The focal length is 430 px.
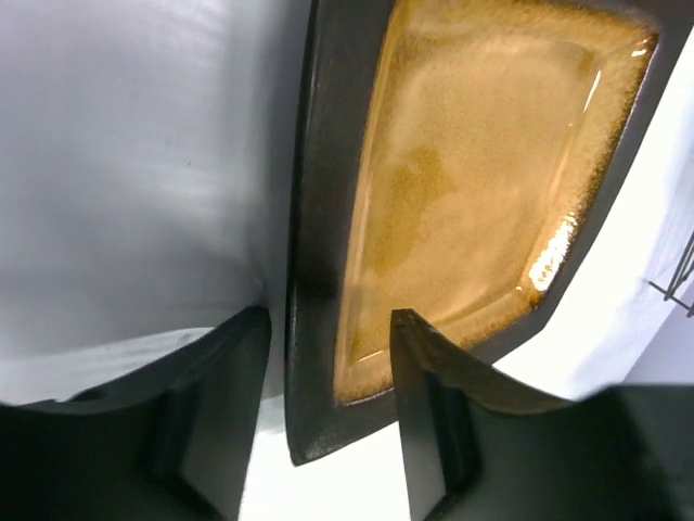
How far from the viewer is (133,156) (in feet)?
0.326

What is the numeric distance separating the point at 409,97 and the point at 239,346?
0.091 meters

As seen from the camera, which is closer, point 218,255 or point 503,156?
point 218,255

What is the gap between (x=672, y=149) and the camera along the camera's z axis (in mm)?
311

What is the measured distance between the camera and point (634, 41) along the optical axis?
0.186m

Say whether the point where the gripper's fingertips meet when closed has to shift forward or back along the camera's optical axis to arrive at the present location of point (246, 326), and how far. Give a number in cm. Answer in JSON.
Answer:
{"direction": "back", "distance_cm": 3.0}

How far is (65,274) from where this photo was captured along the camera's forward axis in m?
0.103

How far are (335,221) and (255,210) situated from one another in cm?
2.5

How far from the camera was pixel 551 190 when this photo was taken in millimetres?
222

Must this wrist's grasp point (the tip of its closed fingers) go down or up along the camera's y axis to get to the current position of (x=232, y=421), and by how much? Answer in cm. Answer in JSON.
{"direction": "down", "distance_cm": 2.0}

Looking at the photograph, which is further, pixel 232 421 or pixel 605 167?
pixel 605 167

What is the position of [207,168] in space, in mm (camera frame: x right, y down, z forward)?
(-36, -26, 112)

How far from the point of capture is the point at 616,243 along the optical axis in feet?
1.125

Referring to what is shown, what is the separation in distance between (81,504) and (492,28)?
0.527ft

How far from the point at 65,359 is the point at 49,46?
78 mm

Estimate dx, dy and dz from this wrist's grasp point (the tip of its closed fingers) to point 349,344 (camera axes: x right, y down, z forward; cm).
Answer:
(0.8, 1.5, 2.6)

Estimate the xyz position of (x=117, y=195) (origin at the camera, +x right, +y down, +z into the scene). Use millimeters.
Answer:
(-54, -17, 102)

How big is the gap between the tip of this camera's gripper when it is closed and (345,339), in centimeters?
2.0

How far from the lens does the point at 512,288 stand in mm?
251

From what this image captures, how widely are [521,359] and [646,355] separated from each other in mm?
586

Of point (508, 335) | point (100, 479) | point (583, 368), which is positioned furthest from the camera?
point (583, 368)

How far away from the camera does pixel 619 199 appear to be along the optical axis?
11.69 inches

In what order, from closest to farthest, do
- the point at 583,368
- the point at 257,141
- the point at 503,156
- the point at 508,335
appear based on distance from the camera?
the point at 257,141
the point at 503,156
the point at 508,335
the point at 583,368

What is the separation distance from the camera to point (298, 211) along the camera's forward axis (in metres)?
0.112

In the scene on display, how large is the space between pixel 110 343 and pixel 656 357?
2.957ft

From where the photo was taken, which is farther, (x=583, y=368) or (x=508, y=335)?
(x=583, y=368)

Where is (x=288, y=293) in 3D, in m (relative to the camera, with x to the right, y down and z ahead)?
(-0.016, 0.008, 0.126)
